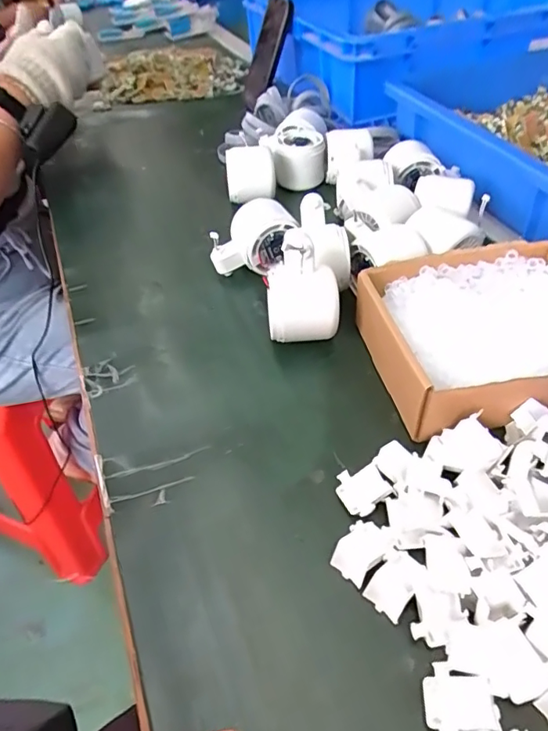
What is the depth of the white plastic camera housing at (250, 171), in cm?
59.0
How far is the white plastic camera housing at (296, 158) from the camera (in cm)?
62.6
